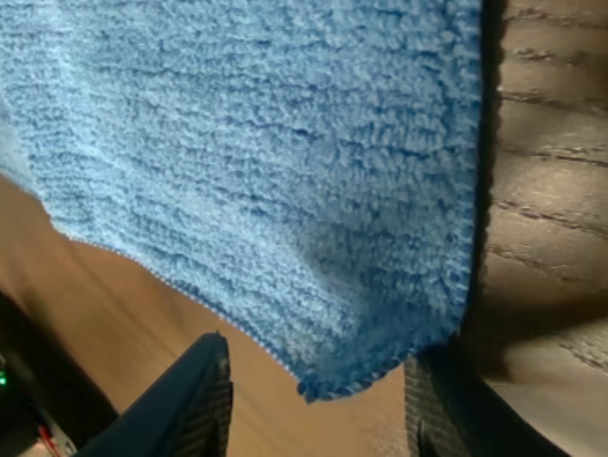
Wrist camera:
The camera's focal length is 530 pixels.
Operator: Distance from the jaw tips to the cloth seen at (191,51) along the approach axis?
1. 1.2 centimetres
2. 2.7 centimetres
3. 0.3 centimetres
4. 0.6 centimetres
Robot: 2. 2.7 centimetres
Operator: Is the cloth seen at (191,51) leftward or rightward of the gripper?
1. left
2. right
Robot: 1. left
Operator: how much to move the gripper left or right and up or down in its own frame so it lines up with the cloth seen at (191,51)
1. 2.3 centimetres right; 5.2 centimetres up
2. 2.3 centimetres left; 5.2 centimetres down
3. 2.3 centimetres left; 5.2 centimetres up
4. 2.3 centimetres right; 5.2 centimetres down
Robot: 3. 2.3 centimetres left; 5.2 centimetres up
